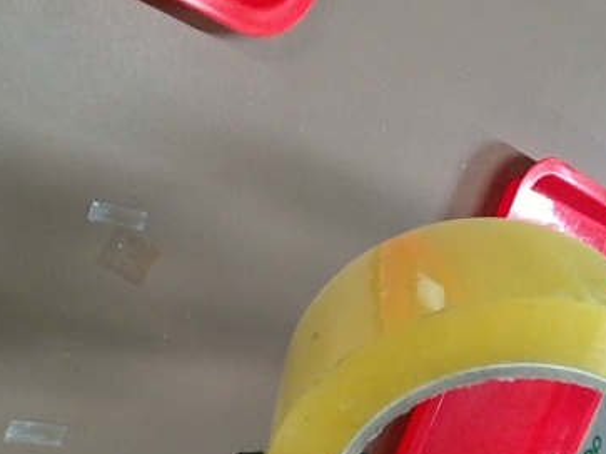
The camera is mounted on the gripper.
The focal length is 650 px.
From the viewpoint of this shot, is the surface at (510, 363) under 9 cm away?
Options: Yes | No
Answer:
No
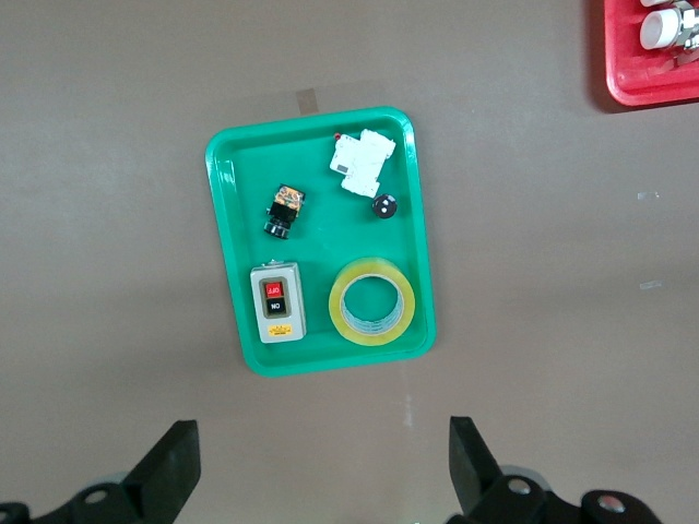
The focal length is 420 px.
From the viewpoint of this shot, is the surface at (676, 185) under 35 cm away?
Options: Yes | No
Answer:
No
